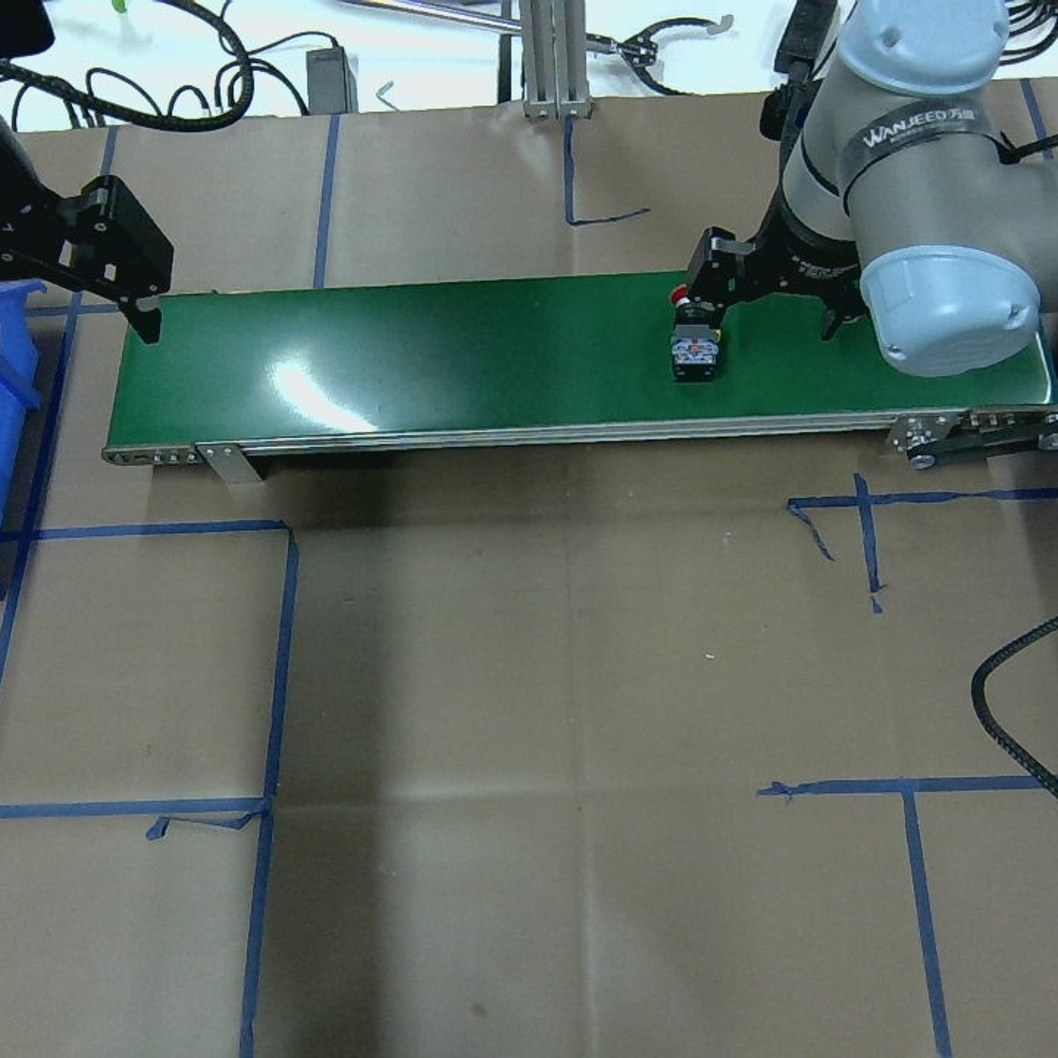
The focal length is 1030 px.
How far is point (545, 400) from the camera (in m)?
0.857
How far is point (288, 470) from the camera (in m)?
0.914
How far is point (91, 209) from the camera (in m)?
0.477
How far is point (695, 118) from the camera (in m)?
1.057
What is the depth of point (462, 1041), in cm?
72.1
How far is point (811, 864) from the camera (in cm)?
75.8
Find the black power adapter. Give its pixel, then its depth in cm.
(331, 78), 121.2 cm
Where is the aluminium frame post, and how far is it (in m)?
(553, 33), 0.975 m
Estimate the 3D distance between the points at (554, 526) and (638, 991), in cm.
36.8
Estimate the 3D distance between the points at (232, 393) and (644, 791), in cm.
47.3
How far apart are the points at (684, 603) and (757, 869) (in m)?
0.213
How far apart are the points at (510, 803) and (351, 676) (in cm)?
16.6
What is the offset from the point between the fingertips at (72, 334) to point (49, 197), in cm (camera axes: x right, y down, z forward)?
3.0, -4.8, -8.9
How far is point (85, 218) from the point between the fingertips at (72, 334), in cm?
10.7
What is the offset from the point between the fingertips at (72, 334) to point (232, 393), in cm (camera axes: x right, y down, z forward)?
-0.3, -0.6, 29.8
